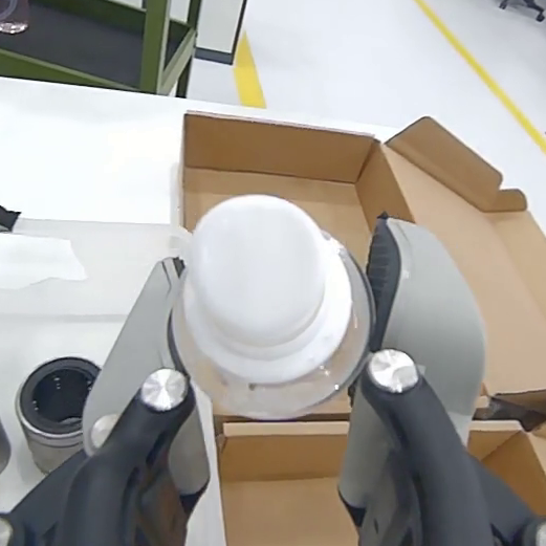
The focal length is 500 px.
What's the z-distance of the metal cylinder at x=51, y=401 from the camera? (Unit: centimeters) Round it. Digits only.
30
